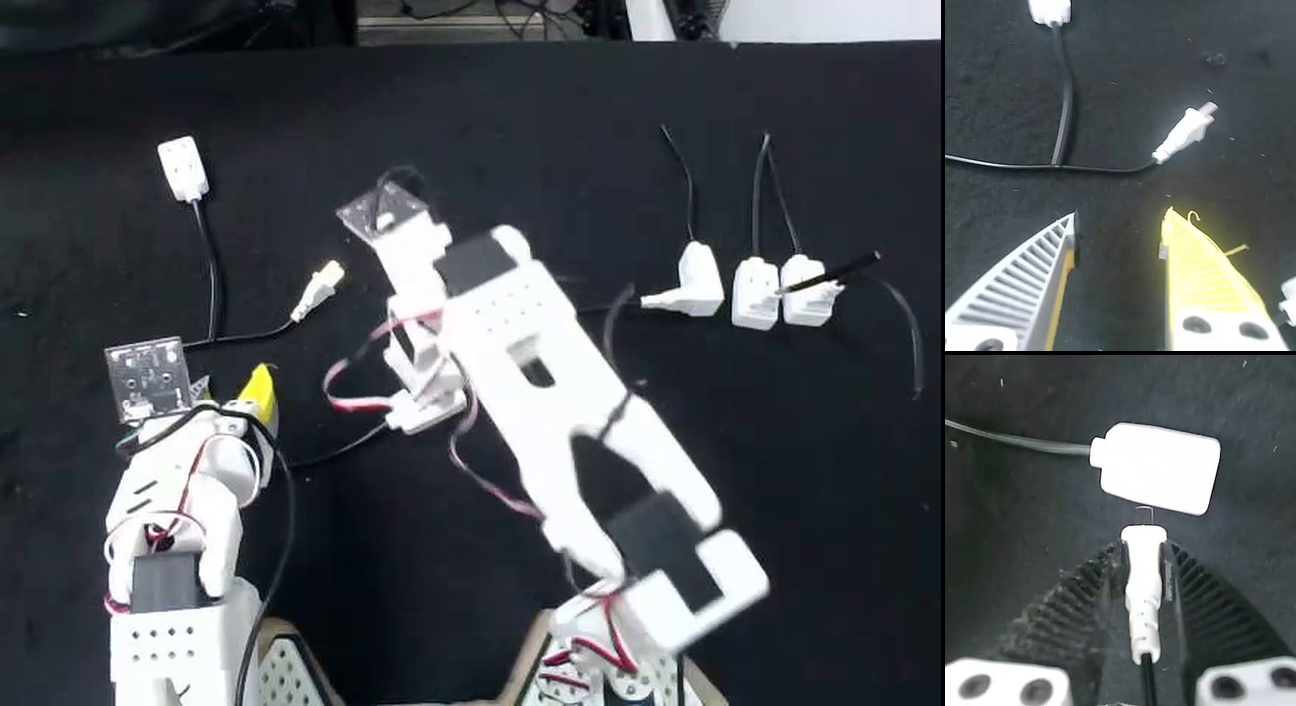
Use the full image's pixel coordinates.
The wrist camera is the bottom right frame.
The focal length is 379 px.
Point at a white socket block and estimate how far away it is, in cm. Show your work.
Pixel: (1156, 468)
Opposite edges: (1090, 453), (1215, 479)
Span in the image = √((1215 − 1090)² + (479 − 453)²) = 128 px
Real span ≈ 5.5 cm
Distance from the camera = focal length × real span / span in the image = 379 × 5.5 / 128 = 16.3 cm
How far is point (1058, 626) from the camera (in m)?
0.09
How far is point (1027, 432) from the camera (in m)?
0.18
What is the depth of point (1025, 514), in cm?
19.3
